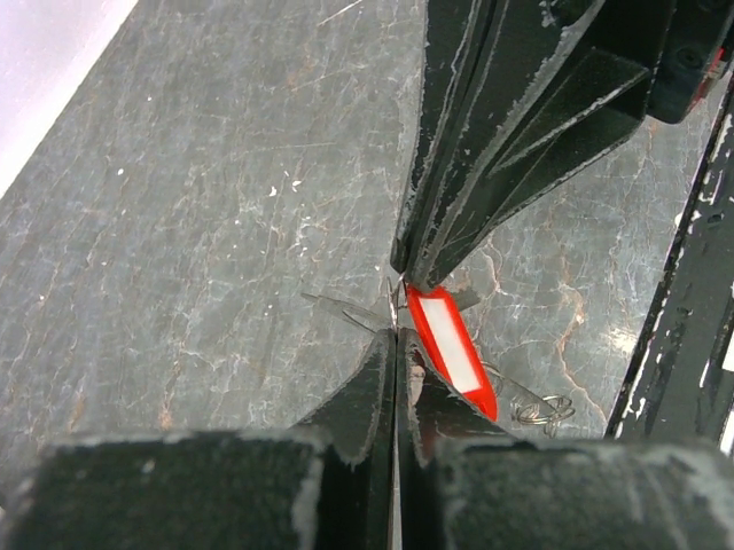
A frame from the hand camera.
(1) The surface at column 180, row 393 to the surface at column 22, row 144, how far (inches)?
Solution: about 16.4 inches
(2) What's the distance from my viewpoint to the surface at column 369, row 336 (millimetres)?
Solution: about 411 millimetres
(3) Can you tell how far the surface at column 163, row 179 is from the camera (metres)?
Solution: about 0.548 metres
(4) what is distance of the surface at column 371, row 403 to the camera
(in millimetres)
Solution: about 90 millimetres
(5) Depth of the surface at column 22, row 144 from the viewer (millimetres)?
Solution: about 638 millimetres
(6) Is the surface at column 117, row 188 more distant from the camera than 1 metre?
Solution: nope
